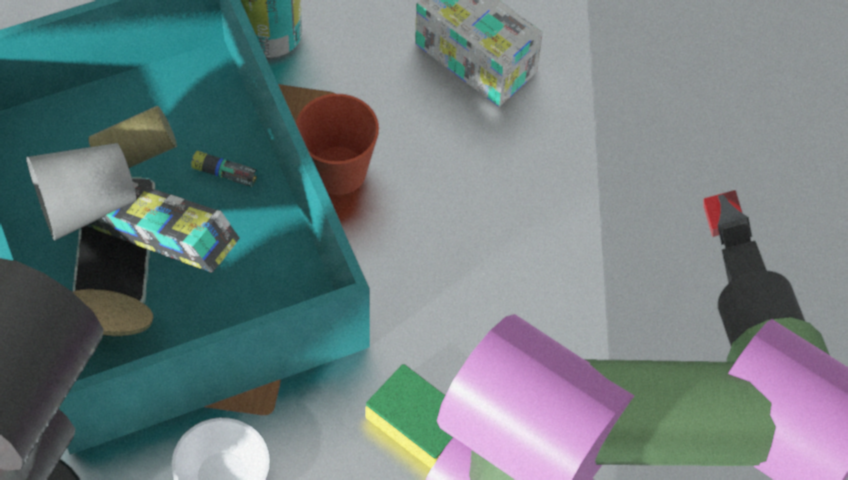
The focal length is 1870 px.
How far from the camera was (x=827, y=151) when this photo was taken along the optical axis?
2936mm

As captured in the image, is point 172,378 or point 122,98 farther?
point 122,98

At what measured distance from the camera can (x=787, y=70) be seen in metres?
3.011

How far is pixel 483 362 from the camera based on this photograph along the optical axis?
1.426m

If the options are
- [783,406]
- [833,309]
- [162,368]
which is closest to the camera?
[783,406]

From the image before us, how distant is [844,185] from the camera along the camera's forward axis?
290.5cm

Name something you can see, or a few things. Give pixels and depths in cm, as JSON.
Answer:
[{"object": "cup", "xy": [339, 139], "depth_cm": 189.2}, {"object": "box", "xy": [172, 227], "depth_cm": 171.6}]

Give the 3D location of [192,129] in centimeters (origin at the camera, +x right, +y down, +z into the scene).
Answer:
(-23.7, -11.3, 190.8)

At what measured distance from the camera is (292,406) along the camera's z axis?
1.761 m

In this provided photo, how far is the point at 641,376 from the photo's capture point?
4.759ft

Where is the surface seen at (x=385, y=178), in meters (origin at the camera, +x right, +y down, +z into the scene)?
(-0.039, -0.062, 1.889)

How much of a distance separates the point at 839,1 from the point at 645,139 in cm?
43.6

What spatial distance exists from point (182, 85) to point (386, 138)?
220 mm

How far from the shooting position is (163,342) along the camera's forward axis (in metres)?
1.788

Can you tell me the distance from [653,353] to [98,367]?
1.175m

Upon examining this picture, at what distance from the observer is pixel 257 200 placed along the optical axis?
186.9cm

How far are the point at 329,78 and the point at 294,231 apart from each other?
0.189 m

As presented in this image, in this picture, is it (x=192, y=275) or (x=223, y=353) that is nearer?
(x=223, y=353)
